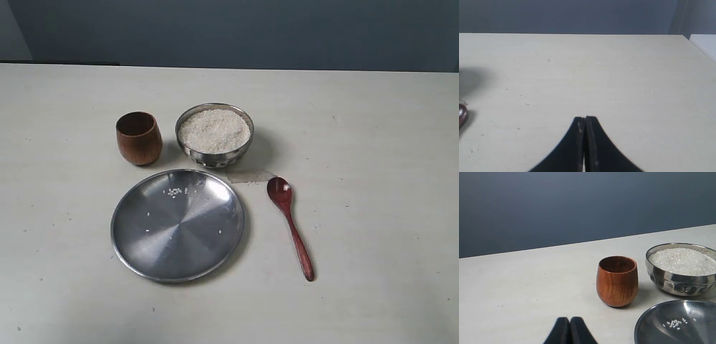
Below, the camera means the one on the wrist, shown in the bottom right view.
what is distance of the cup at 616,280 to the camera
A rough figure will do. 38 cm
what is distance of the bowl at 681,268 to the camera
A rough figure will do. 41 cm
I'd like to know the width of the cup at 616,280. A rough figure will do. 7 cm
